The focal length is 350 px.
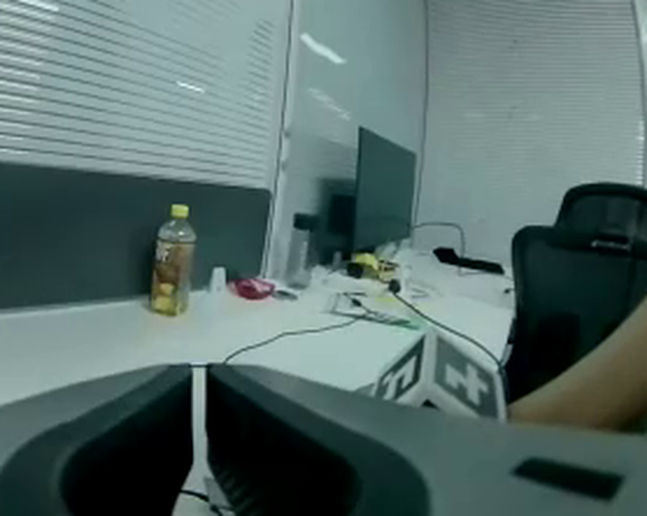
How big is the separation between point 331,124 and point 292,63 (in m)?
0.292

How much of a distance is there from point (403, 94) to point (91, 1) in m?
1.562

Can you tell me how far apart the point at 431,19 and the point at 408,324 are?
1.931 metres

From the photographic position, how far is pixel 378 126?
1.493 meters

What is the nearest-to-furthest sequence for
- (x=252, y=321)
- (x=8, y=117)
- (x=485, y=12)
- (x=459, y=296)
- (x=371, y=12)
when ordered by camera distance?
(x=8, y=117)
(x=252, y=321)
(x=459, y=296)
(x=371, y=12)
(x=485, y=12)

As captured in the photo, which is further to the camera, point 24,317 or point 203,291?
point 203,291

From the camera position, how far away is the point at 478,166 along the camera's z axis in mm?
1931

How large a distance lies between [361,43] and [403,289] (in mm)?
945

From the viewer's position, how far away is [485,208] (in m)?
1.943

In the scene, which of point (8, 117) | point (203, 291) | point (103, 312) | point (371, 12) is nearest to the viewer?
point (8, 117)

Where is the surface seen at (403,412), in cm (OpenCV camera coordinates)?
(1.9, 3.5, 8.3)

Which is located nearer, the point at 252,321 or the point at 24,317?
the point at 24,317

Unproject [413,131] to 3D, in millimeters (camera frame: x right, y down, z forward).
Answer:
(507, -657, 1888)

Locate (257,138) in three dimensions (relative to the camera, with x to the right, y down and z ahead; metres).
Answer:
(-0.161, -0.311, 0.872)

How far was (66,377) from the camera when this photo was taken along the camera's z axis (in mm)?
351

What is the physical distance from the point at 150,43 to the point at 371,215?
0.844 metres

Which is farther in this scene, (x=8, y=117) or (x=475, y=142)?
(x=475, y=142)

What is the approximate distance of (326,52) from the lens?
106.8 centimetres

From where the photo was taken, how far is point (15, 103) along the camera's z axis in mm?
358

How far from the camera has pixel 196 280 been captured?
0.753m

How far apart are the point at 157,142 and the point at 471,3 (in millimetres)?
2076

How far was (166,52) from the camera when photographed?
578 mm

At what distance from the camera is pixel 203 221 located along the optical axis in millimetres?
729
